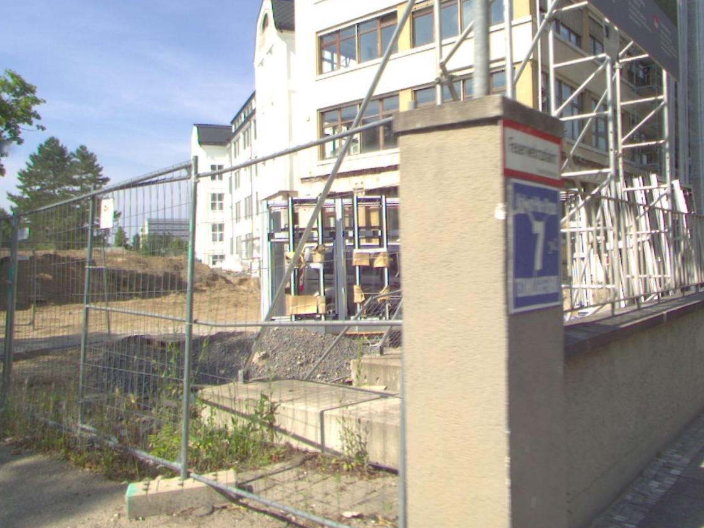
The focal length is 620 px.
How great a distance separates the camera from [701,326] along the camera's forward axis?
5169 millimetres

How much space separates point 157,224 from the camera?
428cm

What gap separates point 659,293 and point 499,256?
2.98 m

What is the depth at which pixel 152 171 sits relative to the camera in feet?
13.6

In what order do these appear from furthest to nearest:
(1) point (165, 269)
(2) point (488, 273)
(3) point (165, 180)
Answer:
(1) point (165, 269) → (3) point (165, 180) → (2) point (488, 273)

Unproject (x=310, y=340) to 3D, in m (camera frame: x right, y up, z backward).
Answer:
(-0.57, -1.03, -8.69)

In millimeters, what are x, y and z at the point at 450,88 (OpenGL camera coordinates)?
(669, 1145, -4099)

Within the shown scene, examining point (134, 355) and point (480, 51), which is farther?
point (134, 355)

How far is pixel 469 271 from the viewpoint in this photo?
2329mm

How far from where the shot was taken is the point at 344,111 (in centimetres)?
3160

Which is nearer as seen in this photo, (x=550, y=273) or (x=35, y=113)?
(x=550, y=273)

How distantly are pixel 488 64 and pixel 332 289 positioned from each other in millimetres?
10121

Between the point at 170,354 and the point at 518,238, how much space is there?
847 cm

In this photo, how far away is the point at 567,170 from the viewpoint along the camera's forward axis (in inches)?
104

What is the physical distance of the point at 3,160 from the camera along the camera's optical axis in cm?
2254

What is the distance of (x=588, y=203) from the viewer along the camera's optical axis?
353cm

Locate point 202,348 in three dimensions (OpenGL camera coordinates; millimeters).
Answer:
(-2366, -1299, -10060)

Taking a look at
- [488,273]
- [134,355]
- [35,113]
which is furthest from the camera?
[35,113]

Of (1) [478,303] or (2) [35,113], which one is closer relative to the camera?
(1) [478,303]

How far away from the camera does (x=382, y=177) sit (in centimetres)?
2809

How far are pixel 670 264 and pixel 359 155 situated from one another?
25041 millimetres

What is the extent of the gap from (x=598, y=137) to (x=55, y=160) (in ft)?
240

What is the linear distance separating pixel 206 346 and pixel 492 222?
829 cm
